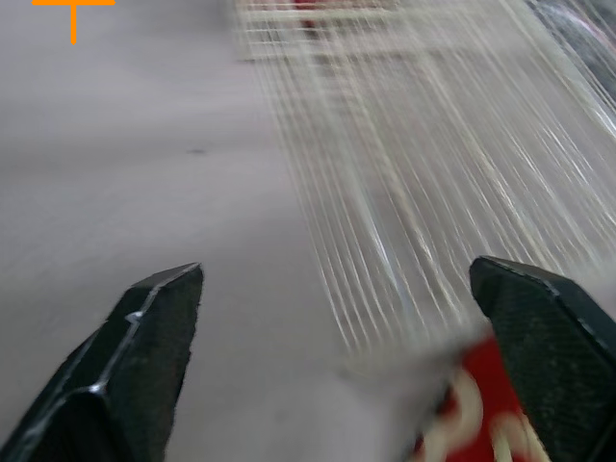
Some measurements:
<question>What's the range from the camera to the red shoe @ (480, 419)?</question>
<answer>0.160 m</answer>
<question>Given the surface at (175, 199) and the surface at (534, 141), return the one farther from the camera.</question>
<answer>The surface at (534, 141)</answer>
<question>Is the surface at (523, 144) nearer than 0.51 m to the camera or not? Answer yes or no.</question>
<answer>Yes</answer>
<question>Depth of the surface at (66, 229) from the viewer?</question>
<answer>0.200 m</answer>
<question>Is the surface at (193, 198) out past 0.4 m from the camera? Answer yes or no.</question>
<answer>No</answer>
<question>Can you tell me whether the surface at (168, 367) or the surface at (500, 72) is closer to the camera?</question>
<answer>The surface at (168, 367)</answer>
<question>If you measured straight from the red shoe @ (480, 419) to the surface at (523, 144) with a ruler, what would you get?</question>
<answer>0.219 m</answer>
